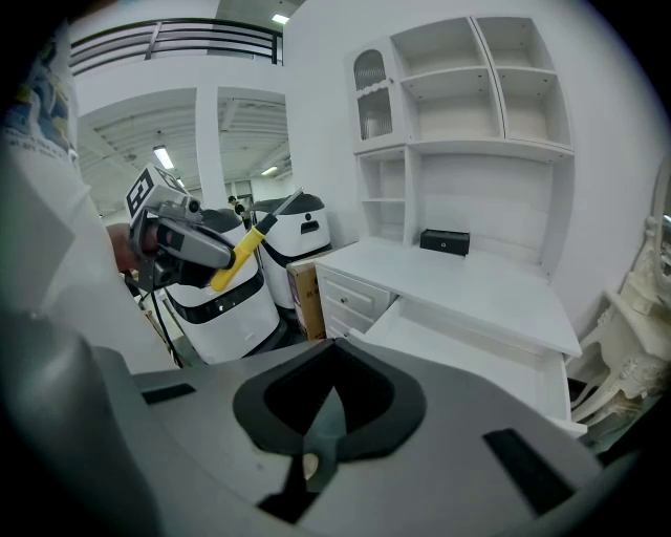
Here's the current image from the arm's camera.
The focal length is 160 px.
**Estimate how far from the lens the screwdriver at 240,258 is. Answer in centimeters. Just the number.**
16.1

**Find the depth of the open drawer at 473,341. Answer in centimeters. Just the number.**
38.3

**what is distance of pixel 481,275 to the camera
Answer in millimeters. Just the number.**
486

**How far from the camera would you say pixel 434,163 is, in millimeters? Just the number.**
696

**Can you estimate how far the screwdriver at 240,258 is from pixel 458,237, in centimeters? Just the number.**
87.1

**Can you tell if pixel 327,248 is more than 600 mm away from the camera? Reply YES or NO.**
YES

